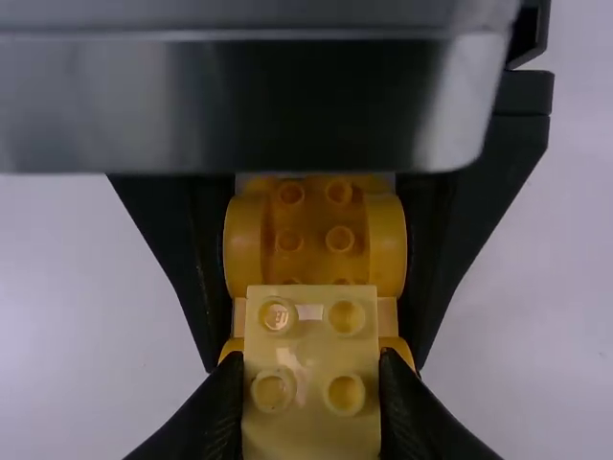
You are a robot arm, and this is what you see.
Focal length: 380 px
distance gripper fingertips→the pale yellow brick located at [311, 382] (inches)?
0.4 inches
